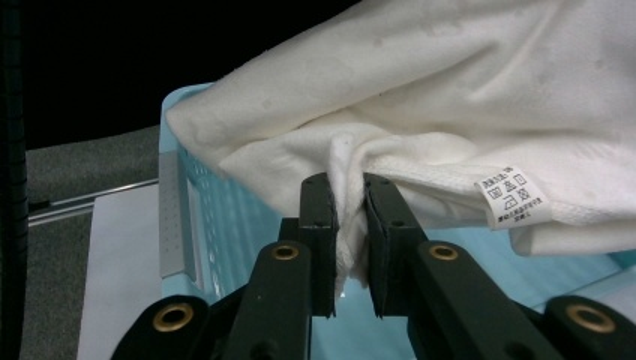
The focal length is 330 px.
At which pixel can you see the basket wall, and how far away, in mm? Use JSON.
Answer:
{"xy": [225, 225], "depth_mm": 248}

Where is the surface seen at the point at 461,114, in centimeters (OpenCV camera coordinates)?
(5.5, -2.5, 12.4)

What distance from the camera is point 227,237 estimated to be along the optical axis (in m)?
0.240

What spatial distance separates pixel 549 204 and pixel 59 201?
4.411 feet

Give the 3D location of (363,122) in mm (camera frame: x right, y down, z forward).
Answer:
(19, -23, 131)

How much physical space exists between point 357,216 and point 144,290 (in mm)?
187

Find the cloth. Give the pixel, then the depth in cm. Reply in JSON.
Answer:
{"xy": [345, 186], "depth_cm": 9.9}

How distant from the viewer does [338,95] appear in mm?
119

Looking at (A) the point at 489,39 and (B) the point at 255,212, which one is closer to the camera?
(A) the point at 489,39

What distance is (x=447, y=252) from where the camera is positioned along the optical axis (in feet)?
0.234

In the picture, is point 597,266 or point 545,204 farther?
point 597,266

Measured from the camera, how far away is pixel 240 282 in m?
0.217

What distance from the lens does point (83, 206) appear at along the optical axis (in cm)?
106.6

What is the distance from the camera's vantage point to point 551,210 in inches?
3.85

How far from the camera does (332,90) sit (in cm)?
11.9

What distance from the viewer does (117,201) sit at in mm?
264

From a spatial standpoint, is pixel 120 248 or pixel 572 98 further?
pixel 120 248

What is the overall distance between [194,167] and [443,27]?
0.553 feet

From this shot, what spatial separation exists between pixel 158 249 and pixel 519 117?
0.777 feet
